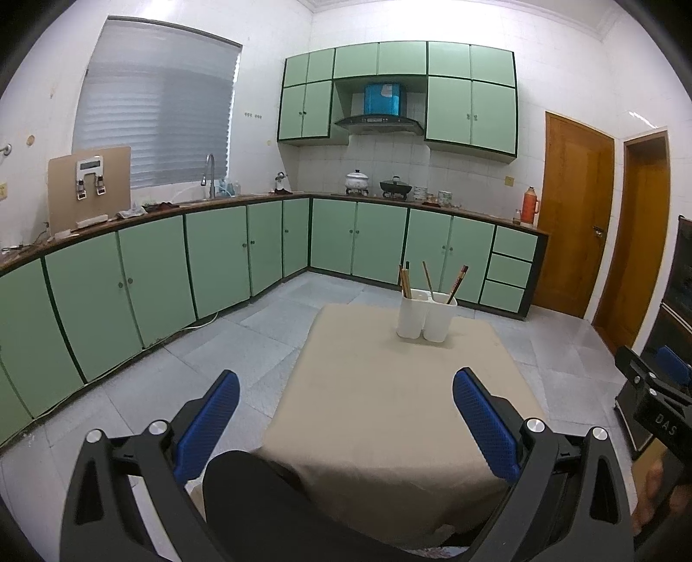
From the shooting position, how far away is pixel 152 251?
44.43 inches

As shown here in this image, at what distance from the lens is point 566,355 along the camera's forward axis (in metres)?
1.464

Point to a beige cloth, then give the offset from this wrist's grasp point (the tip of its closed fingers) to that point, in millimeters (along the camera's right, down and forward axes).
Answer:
(389,410), offset (85, 191, 347)

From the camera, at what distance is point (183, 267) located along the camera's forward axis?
4.433ft

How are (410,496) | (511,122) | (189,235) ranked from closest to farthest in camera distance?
(410,496) < (189,235) < (511,122)

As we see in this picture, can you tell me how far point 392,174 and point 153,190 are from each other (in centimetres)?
221.2

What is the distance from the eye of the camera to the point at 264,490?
28.7 cm

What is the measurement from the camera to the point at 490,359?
0.643 metres

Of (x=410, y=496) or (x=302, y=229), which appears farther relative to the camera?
(x=302, y=229)

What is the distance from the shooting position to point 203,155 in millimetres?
1741

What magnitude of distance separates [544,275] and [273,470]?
2854 mm

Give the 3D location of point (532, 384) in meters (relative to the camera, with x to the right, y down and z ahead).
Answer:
(1.101, 0.533, 1.217)

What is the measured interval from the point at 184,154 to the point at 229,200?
2.176ft

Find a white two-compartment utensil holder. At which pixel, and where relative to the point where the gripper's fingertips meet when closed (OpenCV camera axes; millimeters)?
(430, 317), offset (231, 29, 562)

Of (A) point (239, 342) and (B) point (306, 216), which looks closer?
(A) point (239, 342)

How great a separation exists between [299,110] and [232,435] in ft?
9.139

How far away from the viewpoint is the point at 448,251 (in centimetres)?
205.3

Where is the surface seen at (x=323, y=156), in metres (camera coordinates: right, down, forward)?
(-0.252, -1.578, 2.752)

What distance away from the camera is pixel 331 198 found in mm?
2327
